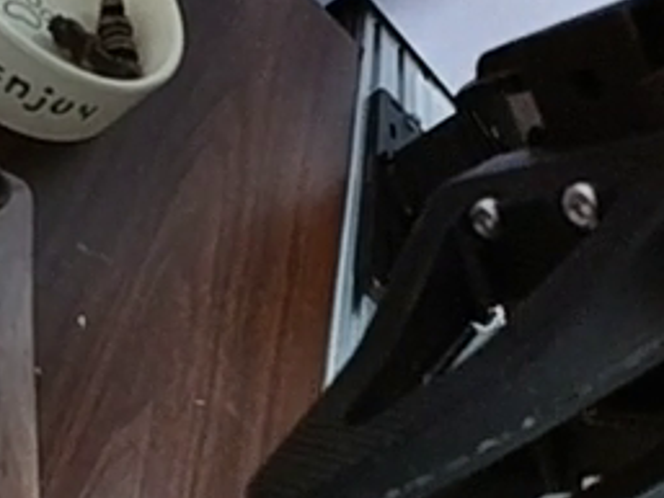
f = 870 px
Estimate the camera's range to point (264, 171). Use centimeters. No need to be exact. about 44 centimeters
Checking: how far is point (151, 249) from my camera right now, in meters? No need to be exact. about 0.34 meters
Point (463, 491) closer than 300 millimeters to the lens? yes
